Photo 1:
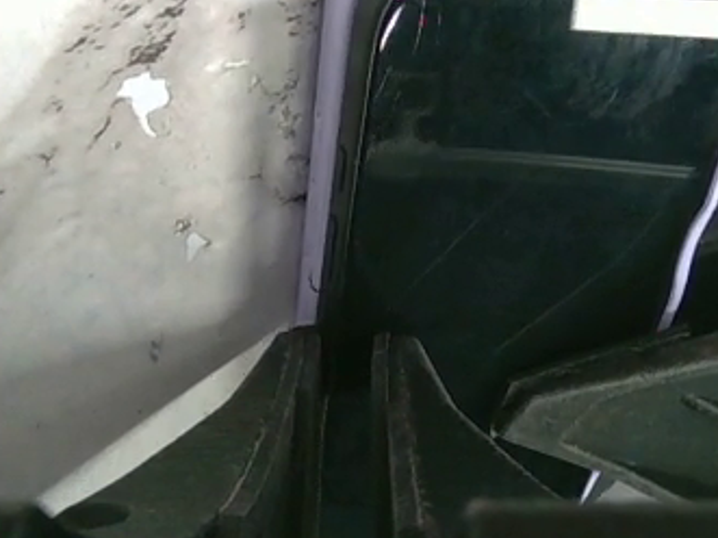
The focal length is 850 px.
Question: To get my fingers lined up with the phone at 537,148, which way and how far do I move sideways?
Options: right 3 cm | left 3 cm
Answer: right 3 cm

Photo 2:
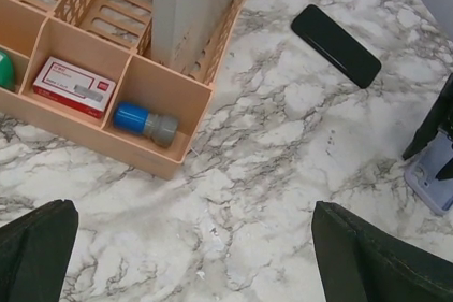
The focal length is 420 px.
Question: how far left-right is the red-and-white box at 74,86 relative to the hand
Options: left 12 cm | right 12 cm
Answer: left 12 cm

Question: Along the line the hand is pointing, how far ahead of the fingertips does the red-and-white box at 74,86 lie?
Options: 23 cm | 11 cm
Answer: 23 cm

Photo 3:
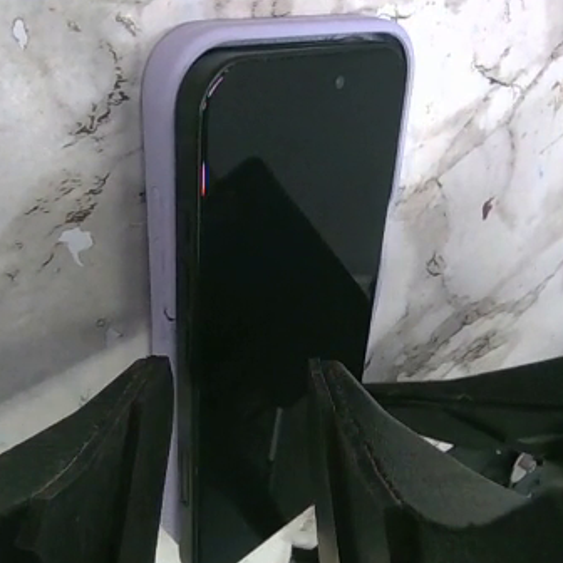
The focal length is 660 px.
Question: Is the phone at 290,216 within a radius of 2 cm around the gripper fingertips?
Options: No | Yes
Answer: No

